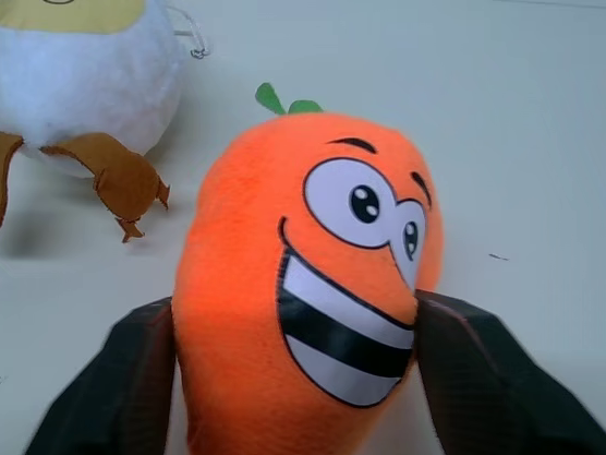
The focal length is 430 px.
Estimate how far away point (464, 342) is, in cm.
7.4
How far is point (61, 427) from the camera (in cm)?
6.3
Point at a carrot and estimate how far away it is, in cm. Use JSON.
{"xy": [246, 284], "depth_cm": 8.1}
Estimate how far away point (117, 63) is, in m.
0.125
